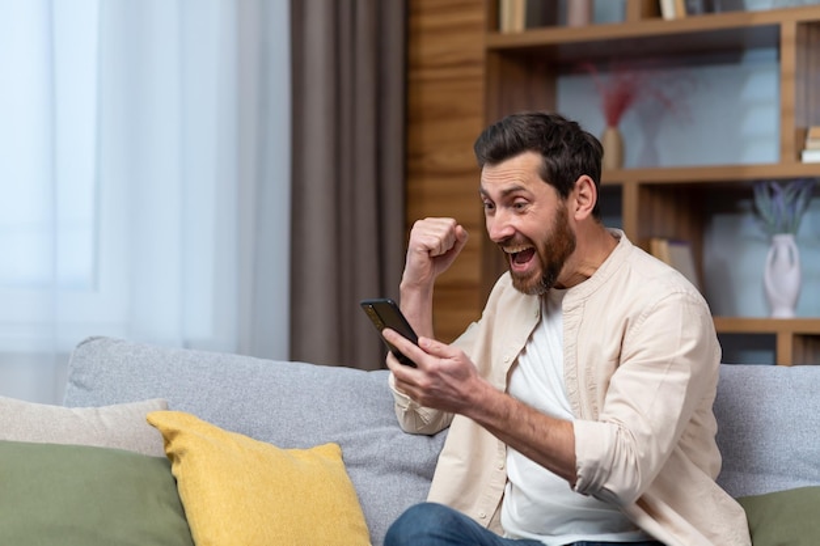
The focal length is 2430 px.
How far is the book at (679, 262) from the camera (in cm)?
741.4
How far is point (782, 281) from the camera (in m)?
7.258
